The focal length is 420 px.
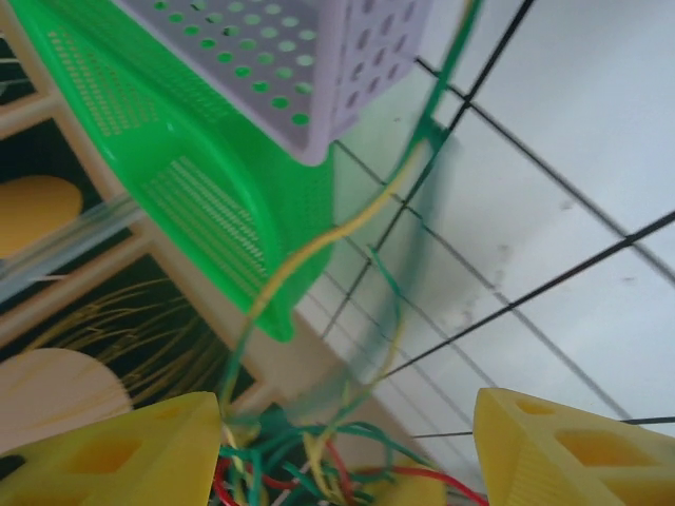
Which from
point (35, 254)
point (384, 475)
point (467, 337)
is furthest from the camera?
point (35, 254)

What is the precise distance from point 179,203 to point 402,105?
36.2 cm

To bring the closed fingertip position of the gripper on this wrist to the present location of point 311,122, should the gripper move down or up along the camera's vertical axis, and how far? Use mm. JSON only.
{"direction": "up", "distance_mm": 89}

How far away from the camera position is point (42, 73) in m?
0.495

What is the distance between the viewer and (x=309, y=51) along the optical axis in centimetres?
22.3

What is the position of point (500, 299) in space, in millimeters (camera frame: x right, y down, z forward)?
(111, 29, 282)

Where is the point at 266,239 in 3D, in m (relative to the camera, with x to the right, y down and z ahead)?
(-0.044, -0.011, 0.259)

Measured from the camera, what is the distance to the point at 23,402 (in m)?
0.627

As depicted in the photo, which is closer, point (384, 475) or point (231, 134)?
point (384, 475)

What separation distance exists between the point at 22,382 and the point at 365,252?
1.985 ft

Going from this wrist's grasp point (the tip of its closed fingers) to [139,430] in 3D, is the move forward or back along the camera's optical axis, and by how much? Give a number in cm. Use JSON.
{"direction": "back", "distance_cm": 2.0}

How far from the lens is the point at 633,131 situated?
161 millimetres

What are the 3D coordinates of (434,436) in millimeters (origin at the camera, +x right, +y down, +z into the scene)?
(130, 241, 556)

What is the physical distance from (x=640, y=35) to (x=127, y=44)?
0.286 m

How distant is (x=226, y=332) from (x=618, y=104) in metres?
0.665

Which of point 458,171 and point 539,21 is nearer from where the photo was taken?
point 539,21

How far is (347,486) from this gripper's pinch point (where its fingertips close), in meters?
0.151

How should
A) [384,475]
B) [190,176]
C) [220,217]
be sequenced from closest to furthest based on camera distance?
[384,475]
[220,217]
[190,176]

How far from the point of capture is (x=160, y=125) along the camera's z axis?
1.776 ft

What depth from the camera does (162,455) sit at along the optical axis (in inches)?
2.61

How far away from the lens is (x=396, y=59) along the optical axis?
19.3 cm

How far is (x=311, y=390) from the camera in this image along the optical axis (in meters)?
0.705

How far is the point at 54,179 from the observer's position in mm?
623

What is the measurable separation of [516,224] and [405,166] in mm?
79

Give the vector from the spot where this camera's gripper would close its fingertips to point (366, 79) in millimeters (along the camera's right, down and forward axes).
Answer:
(11, -113, 90)
